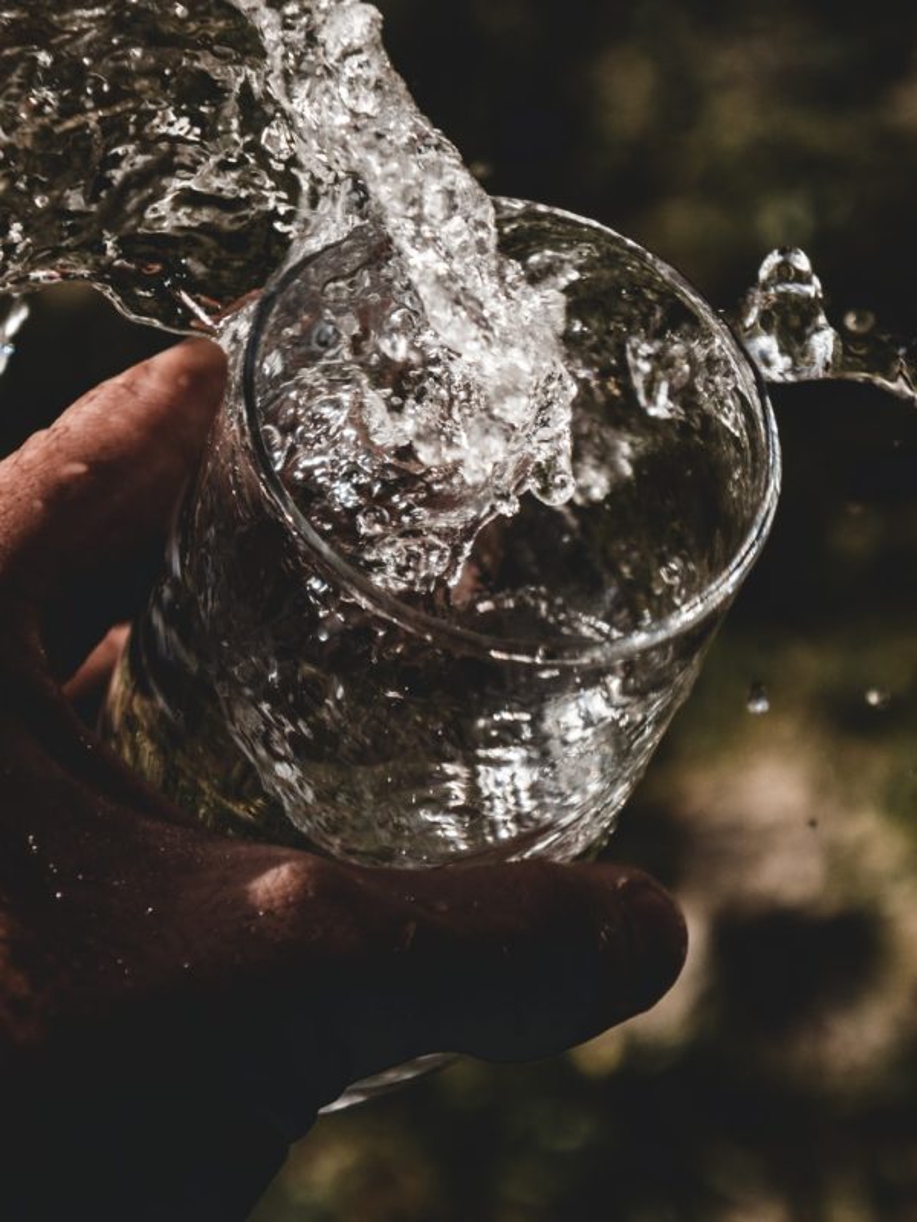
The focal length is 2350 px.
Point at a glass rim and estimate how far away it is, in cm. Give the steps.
Location: (521, 646)
Edge pixels: (260, 472), (769, 527)
Size in pixels = √((769 − 260)² + (527 − 472)²) = 512 px
Actual size ≈ 6.8 cm
Depth = focal length × actual size ÷ size in pixels = 2350 × 6.8 ÷ 512 = 31.2 cm
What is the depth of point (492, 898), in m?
0.33
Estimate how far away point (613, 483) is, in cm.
38.1
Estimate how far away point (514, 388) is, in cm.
37.4
